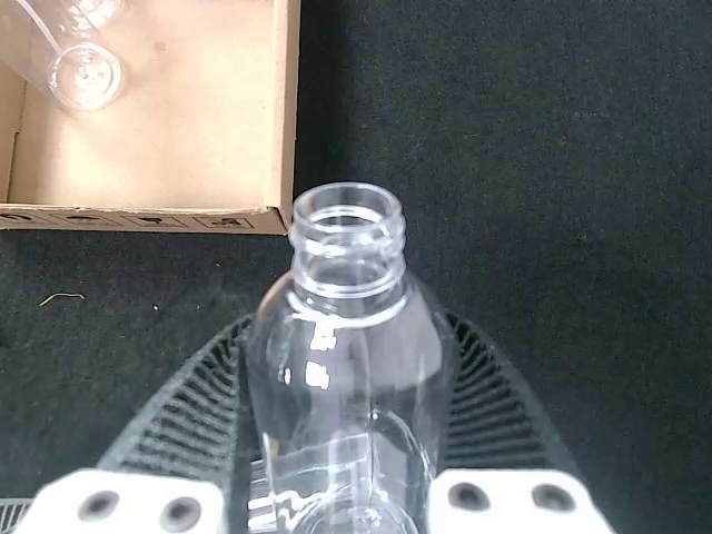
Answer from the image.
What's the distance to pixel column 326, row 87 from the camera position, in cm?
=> 27.3
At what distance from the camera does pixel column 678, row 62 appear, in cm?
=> 27.3
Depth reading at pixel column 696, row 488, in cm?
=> 23.8
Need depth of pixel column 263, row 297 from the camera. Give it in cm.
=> 25.3
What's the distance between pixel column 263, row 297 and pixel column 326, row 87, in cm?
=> 11.8
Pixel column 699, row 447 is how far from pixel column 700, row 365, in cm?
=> 3.9
